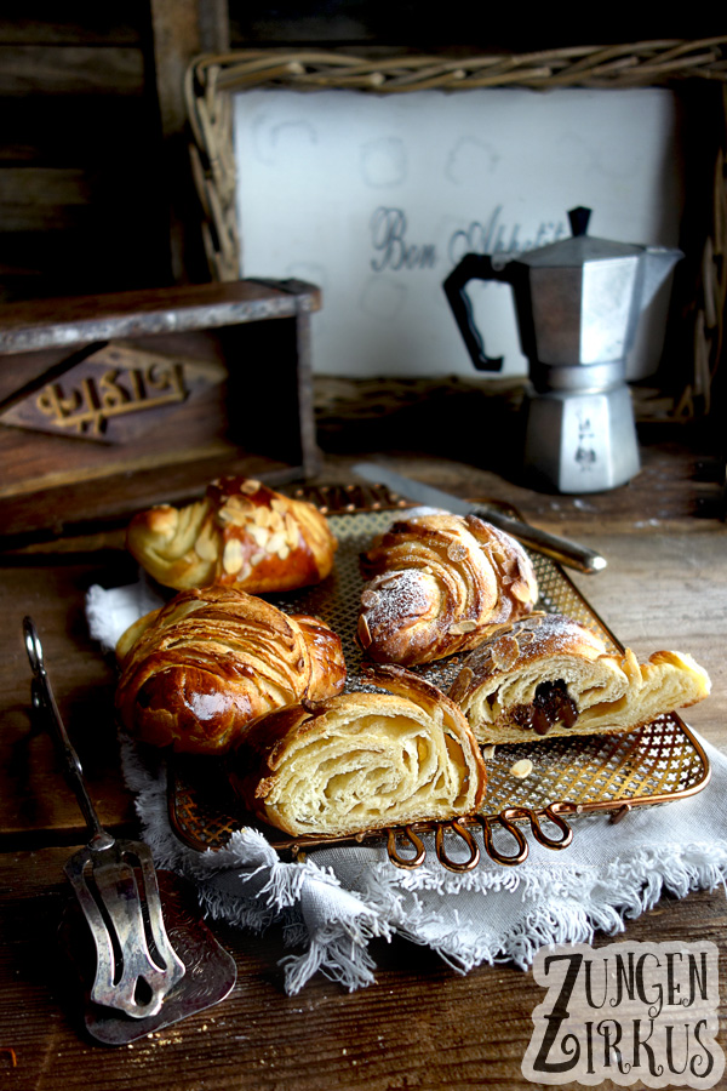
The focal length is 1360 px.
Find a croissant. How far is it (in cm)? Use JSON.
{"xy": [568, 683], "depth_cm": 65.9}
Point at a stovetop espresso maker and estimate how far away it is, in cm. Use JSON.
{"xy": [572, 349], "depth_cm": 99.5}
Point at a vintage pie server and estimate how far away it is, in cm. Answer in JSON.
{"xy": [129, 915], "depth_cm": 56.7}
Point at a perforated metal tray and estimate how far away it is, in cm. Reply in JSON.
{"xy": [507, 797], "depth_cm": 63.7}
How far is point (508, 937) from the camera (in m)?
0.594
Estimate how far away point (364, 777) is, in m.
0.606
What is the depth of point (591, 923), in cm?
60.5
